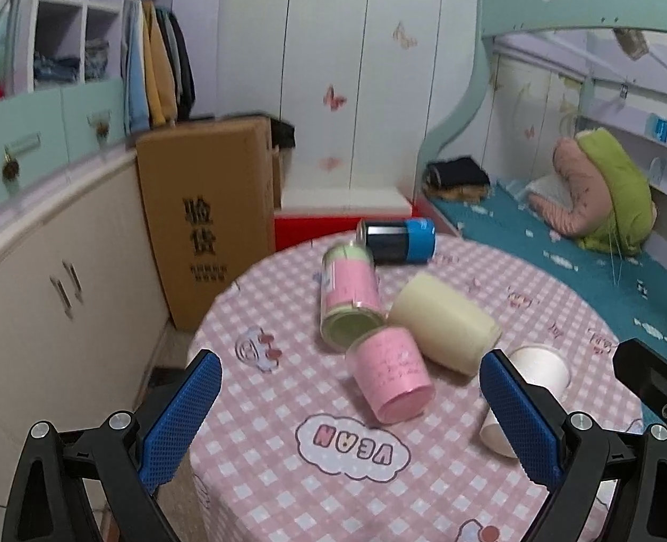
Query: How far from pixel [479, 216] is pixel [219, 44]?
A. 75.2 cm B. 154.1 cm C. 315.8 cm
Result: B
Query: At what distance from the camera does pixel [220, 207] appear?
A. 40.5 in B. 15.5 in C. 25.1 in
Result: A
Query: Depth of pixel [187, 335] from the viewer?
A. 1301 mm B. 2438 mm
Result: A
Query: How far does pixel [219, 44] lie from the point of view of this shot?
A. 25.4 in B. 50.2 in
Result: B
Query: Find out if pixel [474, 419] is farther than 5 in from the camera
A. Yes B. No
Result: A
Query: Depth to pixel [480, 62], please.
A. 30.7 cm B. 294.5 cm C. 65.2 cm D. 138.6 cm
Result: D
